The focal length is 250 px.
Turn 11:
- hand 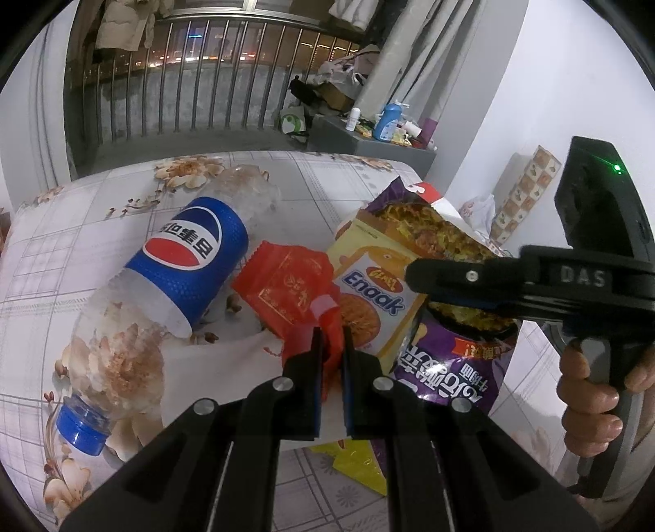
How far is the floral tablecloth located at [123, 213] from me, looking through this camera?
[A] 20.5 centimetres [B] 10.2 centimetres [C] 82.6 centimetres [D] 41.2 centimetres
[A] 20.5 centimetres

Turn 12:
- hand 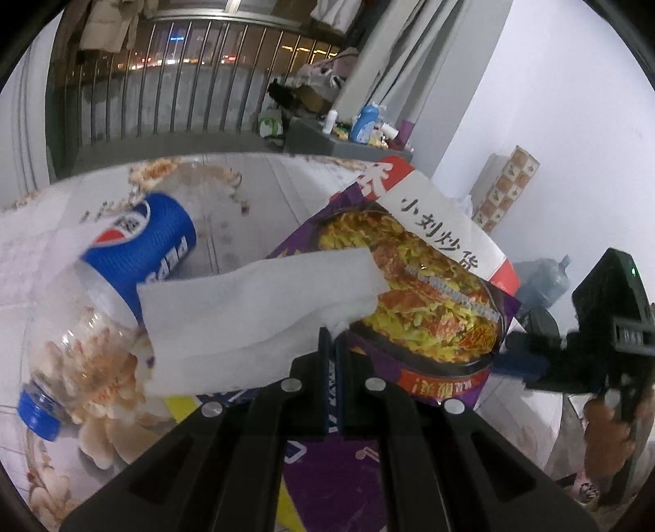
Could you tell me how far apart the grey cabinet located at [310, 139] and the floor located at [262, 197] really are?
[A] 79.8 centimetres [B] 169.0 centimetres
[A] 79.8 centimetres

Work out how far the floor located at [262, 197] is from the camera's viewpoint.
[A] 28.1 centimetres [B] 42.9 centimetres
[A] 28.1 centimetres

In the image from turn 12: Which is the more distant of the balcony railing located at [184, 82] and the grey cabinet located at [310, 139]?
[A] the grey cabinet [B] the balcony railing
[B] the balcony railing

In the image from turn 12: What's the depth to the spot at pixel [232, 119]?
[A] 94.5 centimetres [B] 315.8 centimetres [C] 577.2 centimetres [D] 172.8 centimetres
[D] 172.8 centimetres

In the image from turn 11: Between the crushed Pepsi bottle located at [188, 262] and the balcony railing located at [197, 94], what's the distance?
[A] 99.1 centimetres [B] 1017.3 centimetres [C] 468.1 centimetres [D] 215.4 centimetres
[D] 215.4 centimetres

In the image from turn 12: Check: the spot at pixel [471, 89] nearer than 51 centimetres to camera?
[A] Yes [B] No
[B] No

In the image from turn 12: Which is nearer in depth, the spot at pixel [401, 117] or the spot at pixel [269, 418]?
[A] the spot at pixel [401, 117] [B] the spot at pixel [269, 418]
[B] the spot at pixel [269, 418]

